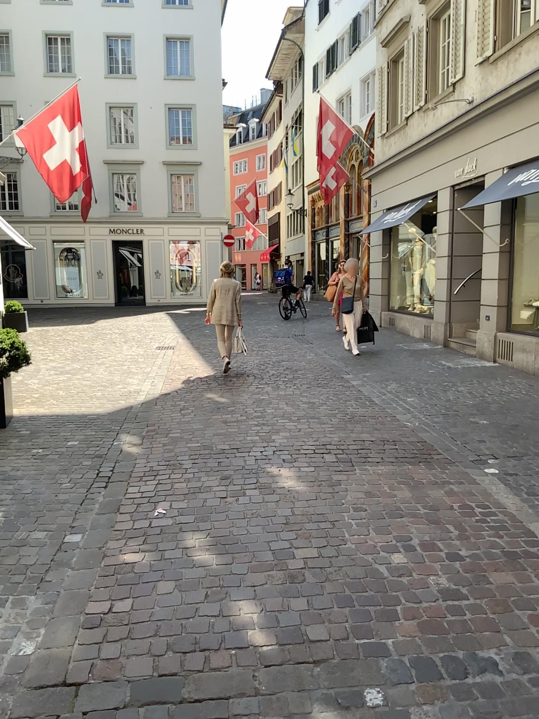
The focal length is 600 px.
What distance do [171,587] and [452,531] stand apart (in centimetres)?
166

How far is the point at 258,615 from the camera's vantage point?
8.79 feet

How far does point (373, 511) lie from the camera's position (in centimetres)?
378

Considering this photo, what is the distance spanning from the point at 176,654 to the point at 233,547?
907mm

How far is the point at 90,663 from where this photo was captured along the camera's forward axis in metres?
2.40

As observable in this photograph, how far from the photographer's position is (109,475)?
4496 millimetres

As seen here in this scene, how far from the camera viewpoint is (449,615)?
2670 mm

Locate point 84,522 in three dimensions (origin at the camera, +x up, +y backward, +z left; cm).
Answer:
(-102, -369, 115)

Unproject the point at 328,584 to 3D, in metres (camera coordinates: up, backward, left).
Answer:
(-1.10, -2.92, -0.28)

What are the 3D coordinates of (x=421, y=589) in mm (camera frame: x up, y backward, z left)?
(-1114, -2873, -722)

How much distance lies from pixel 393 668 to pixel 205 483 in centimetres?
222

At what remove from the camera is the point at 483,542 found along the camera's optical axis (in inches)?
133

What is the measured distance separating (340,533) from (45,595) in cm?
160

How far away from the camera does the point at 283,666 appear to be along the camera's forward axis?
235cm

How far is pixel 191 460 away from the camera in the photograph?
15.7 ft

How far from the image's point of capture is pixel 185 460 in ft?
15.7
